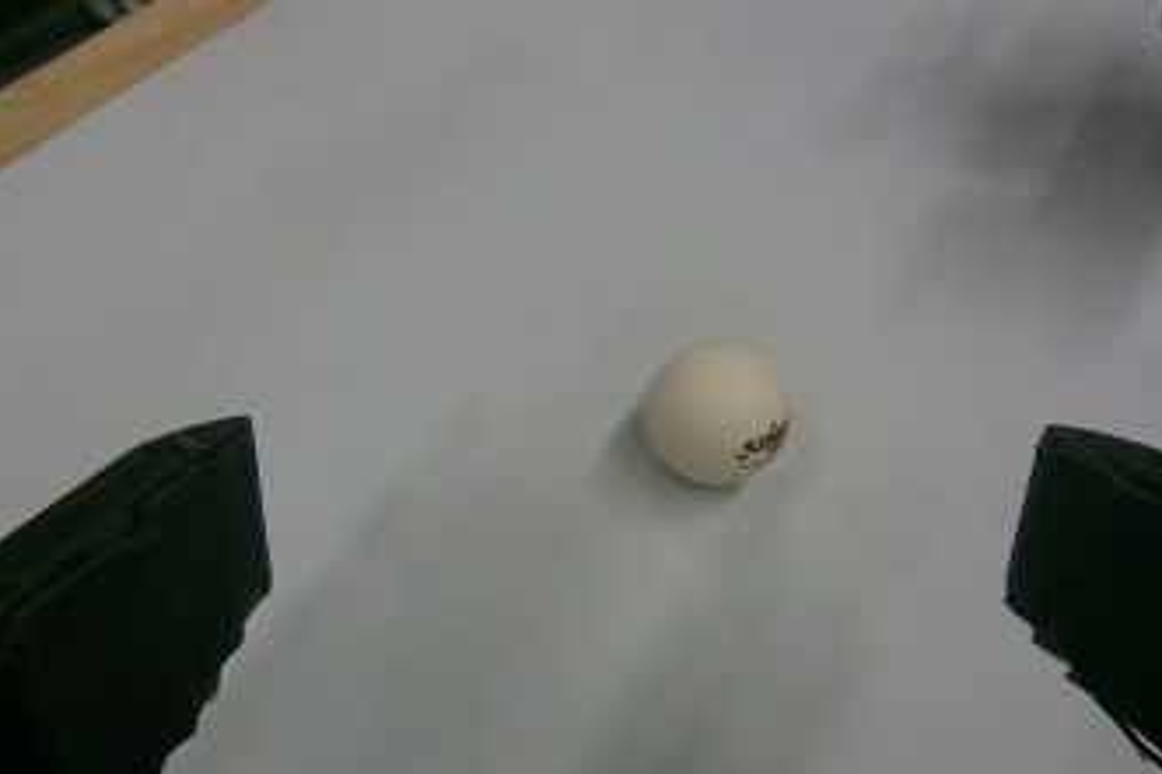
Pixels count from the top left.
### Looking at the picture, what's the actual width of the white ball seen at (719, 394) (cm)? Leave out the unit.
3.7

